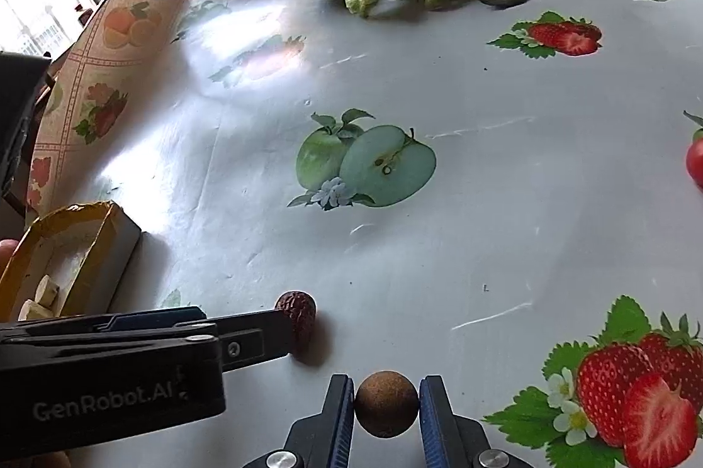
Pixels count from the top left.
Relative to the yellow-rimmed box at [58, 245], which way is the small brown round fruit at [386, 403] in the photo: right or left? right
Ignoring horizontal offset, is the small brown round fruit at [386, 403] down or up from the yellow-rimmed box at [58, 245] in the frame? down
With an aperture of 0.4 in, is the gripper wide enough for the small brown round fruit at [386, 403]? (yes/no) no
